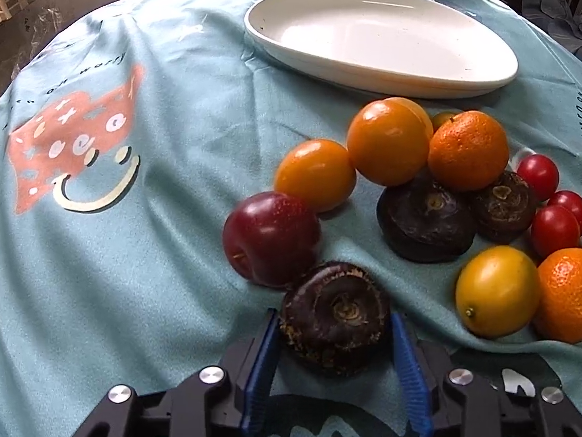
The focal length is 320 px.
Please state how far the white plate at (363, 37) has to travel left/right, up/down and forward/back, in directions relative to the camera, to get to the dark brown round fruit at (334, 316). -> Left by 2.8 cm, down by 21.8 cm and back by 15.3 cm
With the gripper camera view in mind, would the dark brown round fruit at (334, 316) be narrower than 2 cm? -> No
